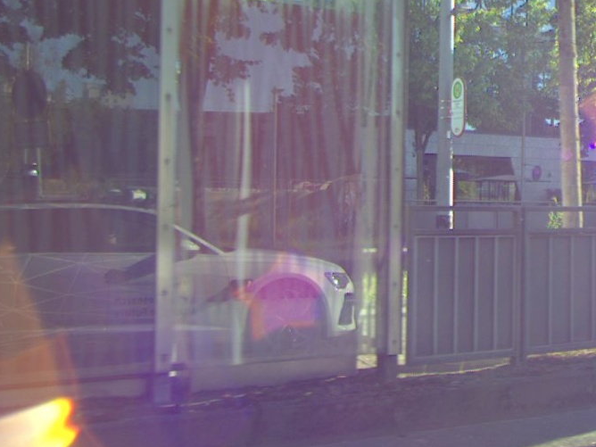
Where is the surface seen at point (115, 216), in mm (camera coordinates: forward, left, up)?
(4517, 837, 37)

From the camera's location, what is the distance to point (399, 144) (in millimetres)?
4794

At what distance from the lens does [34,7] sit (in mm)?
4400

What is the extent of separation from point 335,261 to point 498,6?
2721 cm

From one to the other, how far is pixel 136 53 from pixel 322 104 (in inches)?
38.4

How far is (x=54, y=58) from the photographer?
4441 millimetres

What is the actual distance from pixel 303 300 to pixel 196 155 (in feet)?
3.06

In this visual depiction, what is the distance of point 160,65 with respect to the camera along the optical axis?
4440 mm

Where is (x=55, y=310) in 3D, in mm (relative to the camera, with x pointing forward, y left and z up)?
(4515, 1091, -383)

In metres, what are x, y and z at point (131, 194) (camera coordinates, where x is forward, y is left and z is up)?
(4.56, 0.77, 0.14)

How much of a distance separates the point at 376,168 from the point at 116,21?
1.49 m

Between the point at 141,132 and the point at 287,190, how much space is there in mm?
906

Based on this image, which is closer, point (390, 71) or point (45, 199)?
point (45, 199)

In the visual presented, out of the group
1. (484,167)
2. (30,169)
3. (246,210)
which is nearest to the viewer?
(30,169)

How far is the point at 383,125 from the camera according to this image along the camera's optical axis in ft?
15.8

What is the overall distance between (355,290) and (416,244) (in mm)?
426

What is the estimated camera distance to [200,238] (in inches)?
184

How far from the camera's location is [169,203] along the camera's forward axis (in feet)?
15.4

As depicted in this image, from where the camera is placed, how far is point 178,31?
15.2 feet

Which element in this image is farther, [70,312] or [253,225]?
[253,225]

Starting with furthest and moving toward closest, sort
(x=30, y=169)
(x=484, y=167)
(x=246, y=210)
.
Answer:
(x=484, y=167) > (x=246, y=210) > (x=30, y=169)

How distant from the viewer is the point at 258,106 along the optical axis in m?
4.79
